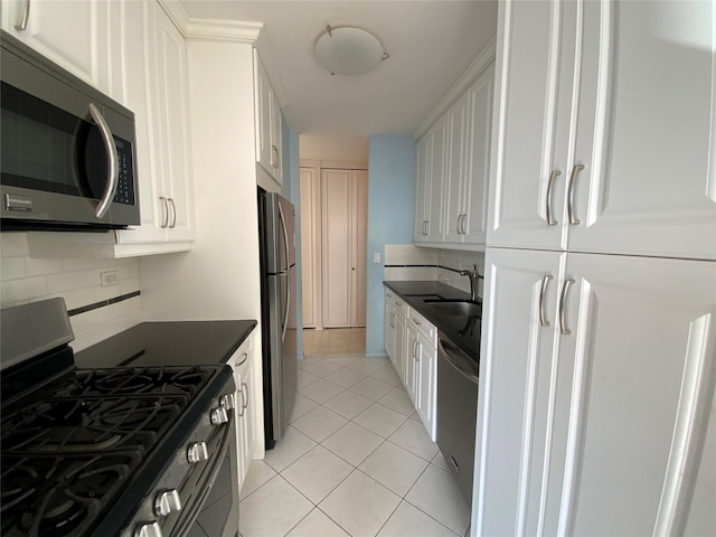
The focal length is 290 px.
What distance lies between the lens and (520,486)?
0.89 m

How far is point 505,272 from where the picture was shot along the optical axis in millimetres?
974

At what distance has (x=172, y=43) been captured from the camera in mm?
1407

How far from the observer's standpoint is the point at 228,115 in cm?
159

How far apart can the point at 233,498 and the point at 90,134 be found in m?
1.38

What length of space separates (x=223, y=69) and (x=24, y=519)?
6.16 feet

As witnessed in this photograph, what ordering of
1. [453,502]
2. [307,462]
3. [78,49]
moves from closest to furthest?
1. [78,49]
2. [453,502]
3. [307,462]

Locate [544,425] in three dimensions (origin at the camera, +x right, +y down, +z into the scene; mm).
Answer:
(522, 441, 799)

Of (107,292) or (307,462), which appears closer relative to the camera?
(107,292)

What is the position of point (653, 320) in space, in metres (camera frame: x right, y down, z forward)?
(0.56, 0.10, 0.54)

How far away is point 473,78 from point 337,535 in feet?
8.83

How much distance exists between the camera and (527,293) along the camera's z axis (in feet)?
2.84

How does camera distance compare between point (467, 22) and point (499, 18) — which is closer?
point (499, 18)

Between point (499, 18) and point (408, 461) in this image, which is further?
point (408, 461)

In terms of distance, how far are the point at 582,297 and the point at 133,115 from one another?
1.53 meters

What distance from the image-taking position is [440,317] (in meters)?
1.81

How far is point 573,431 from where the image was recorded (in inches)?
27.8

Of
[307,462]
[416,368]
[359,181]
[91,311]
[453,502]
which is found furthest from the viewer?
[359,181]

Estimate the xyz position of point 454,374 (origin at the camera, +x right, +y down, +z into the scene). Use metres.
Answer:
(0.51, 0.56, 1.51)

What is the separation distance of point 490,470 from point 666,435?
713 mm

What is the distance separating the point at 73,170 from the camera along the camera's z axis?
787mm

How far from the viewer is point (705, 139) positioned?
0.47 meters

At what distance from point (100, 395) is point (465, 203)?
83.3 inches
